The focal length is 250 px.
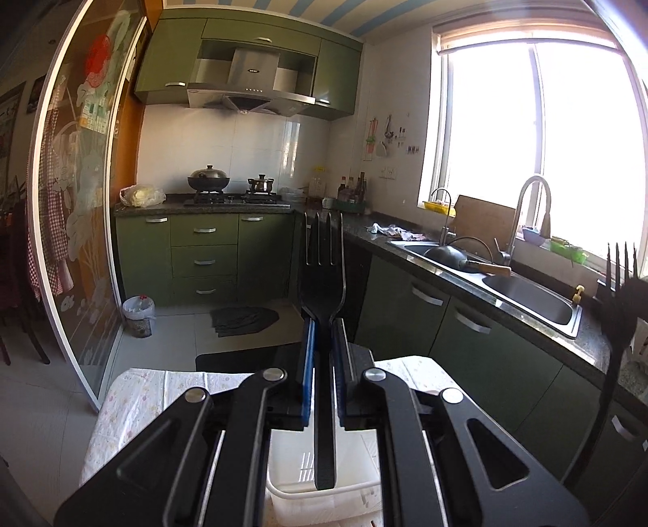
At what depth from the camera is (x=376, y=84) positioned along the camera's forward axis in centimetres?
160.9

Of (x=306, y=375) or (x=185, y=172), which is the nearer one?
(x=306, y=375)

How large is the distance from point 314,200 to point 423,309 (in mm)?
1690

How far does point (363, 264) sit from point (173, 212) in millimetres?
1213

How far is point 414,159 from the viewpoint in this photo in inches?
56.82

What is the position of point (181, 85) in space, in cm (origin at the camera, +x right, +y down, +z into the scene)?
(-97.2, -124.2, 117.7)

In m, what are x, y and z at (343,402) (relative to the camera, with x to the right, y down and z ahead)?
(0.007, 0.044, 0.072)

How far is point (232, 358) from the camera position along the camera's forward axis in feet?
4.39

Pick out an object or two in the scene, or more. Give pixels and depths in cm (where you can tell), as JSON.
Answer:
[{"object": "sink", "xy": [527, 296], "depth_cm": 74.1}, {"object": "black plastic fork", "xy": [323, 264], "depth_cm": 13.3}, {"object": "open white plastic basket", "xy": [324, 499]}, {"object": "white flowered cloth", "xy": [134, 401], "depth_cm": 24.6}, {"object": "glass sliding door", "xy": [73, 227]}]

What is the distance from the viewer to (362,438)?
27.3 cm

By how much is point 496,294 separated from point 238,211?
151.0 centimetres

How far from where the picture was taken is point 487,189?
1.14 meters

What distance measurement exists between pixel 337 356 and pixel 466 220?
1.29 meters

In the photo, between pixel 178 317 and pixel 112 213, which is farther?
pixel 178 317

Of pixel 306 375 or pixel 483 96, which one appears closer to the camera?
pixel 306 375

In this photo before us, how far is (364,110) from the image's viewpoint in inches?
69.44

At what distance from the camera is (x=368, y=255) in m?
1.03

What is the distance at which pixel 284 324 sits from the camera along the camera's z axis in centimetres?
176.6
